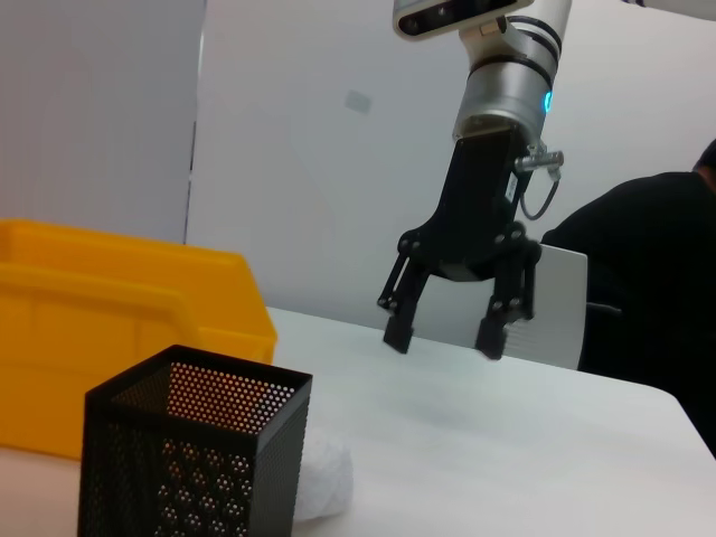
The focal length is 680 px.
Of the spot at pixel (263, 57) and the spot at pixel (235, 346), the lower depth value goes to the spot at pixel (235, 346).
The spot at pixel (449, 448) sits 51.7 centimeters from the camera.
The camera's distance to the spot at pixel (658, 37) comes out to 117.7 centimeters.
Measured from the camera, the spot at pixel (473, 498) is 45.0 centimeters away.
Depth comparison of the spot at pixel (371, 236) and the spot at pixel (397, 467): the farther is the spot at pixel (371, 236).
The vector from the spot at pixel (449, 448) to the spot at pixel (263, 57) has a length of 53.7 centimeters.
